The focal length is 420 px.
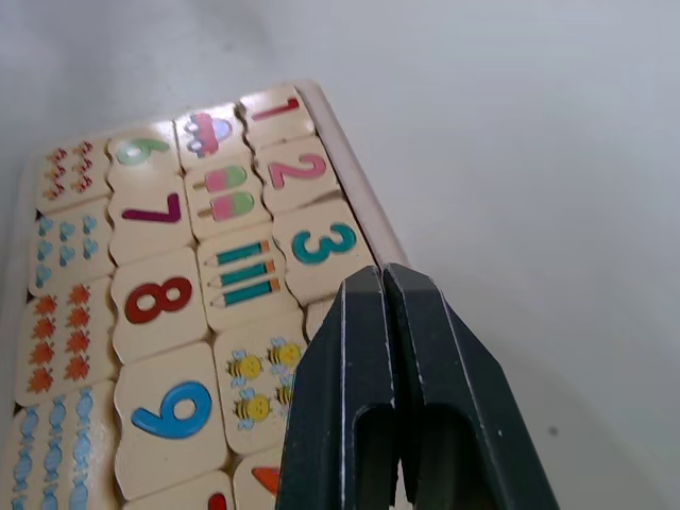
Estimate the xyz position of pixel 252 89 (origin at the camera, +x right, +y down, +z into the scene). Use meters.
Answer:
(-0.041, -0.077, 0.193)

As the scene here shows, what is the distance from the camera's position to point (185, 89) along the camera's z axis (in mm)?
198

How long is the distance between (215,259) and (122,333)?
35 millimetres

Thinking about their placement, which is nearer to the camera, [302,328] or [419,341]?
[419,341]

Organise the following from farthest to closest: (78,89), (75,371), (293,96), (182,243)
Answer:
(78,89) > (293,96) > (182,243) > (75,371)

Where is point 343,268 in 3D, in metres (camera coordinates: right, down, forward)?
(0.001, 0.004, 0.131)

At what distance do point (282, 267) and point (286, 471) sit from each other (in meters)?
0.085

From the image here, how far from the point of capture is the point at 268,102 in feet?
0.594

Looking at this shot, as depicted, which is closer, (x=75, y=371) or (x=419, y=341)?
(x=419, y=341)

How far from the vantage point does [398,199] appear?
0.151m

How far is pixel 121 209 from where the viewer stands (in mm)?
153

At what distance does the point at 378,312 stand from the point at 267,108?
13.2 centimetres

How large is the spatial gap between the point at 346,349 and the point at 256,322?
6.3cm

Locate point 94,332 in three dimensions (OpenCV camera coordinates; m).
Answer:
(-0.075, 0.024, 0.126)

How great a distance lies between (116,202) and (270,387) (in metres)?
0.096

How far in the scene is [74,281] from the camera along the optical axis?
137 mm

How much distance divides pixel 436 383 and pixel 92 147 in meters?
0.179

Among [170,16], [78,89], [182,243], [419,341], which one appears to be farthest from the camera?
[170,16]

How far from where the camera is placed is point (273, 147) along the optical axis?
0.540 ft

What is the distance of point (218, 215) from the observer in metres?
0.148

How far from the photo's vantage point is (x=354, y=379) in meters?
0.062

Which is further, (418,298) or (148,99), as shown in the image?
(148,99)

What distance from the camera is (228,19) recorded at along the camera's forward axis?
0.232 m
